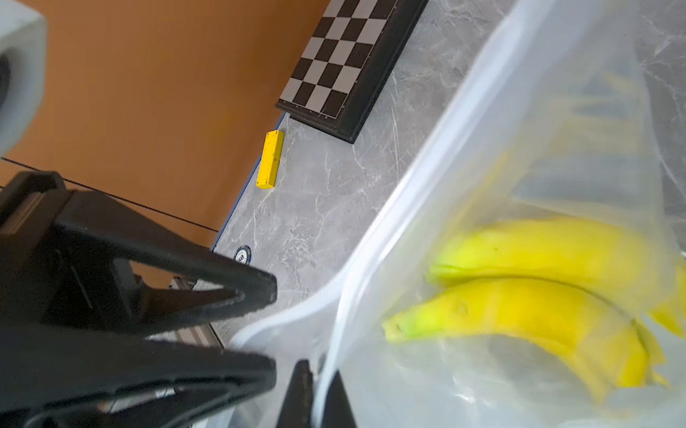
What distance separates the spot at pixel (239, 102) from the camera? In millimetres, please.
The camera is 601 millimetres from the spot at pixel (239, 102).
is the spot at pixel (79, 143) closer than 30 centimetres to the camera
No.
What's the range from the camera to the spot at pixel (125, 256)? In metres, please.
Approximately 0.12 metres.
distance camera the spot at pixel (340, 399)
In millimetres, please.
I'd say 83 millimetres.
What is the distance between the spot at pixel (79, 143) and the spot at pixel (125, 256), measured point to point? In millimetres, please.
Just about 476 millimetres.
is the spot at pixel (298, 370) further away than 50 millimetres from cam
Yes.
